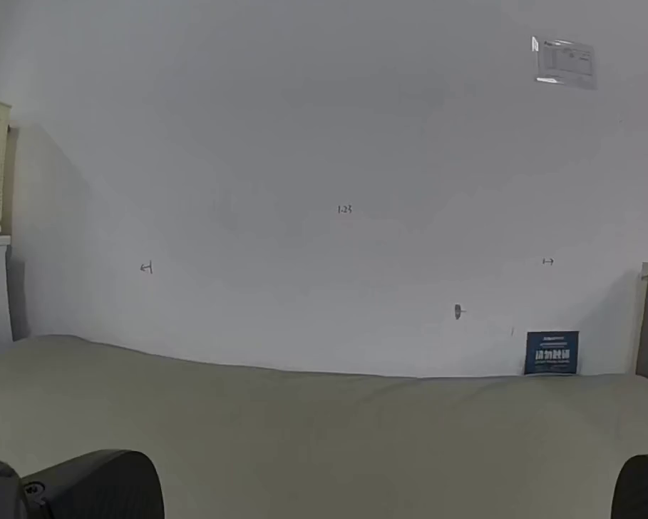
- What's the depth of the spot at pixel (540, 138) in this frame? Say it as you would aloud.
- Forty-one inches.
- What's the camera's distance to the spot at pixel (145, 149)? Say it as you would aloud.
- Forty-eight inches.
- How far off is the spot at pixel (424, 243) from whoever took this picture? Say it as you would aloud.
- Forty-four inches.
- Hey, which is nearer the camera, the spot at pixel (156, 33) or the spot at pixel (601, 495)?
- The spot at pixel (601, 495).
